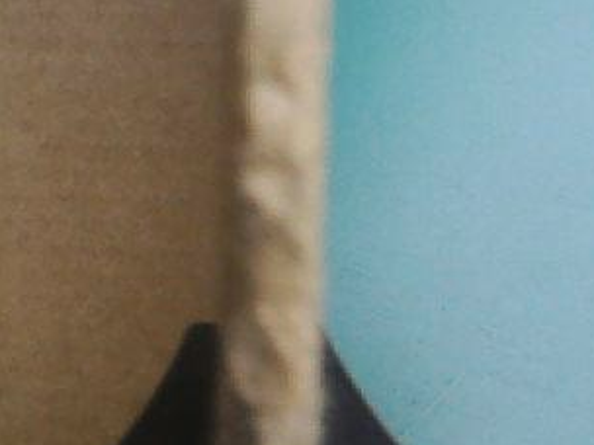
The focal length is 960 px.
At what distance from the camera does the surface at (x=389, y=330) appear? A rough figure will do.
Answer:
About 41 centimetres
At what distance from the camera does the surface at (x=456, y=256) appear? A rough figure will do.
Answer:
About 41 centimetres
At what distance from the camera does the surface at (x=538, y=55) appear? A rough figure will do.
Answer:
About 43 centimetres
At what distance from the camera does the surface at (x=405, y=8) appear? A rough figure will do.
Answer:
About 45 centimetres
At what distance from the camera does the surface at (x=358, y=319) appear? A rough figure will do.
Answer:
About 41 centimetres
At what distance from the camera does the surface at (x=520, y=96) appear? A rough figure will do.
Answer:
About 43 centimetres
